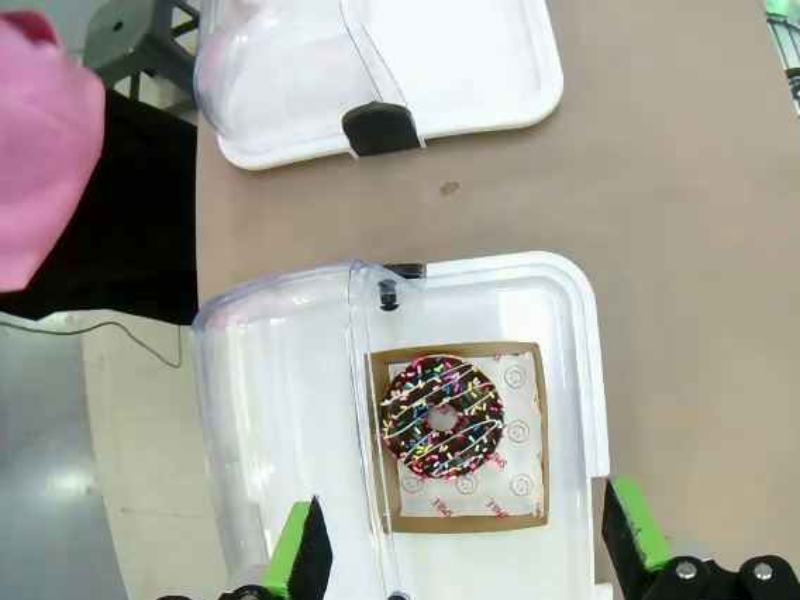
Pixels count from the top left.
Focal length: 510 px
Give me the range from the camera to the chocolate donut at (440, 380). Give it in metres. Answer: approx. 0.370 metres
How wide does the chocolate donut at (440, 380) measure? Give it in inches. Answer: approx. 3.5 inches
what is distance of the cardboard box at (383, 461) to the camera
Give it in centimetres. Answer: approx. 38.6 centimetres
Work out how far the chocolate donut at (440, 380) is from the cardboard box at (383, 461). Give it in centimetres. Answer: approx. 7.9 centimetres
